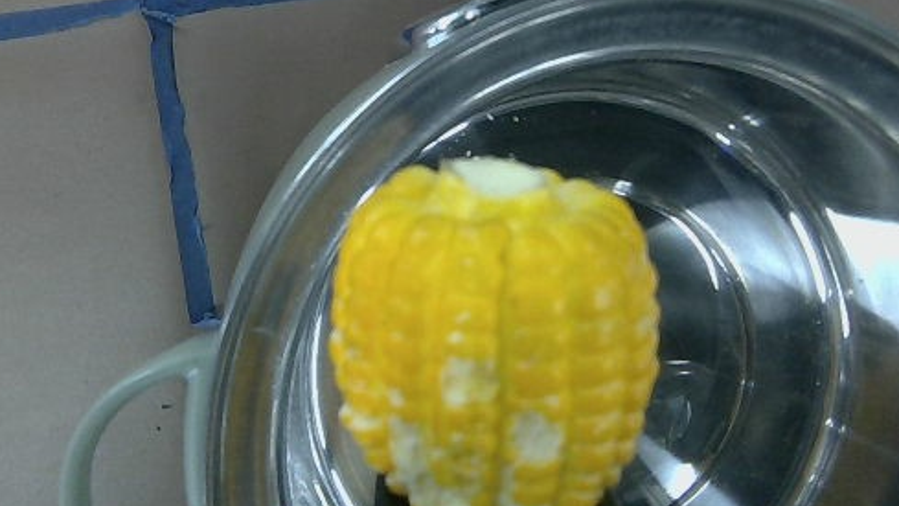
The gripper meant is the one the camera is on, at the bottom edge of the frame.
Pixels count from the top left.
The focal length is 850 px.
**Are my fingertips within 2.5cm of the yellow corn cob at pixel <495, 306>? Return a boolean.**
false

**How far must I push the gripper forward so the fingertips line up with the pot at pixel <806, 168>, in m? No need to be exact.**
0.12m

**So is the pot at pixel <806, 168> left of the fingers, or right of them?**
right

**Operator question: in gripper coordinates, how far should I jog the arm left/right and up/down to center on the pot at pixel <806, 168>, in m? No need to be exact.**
right: 0.11m, up: 0.05m

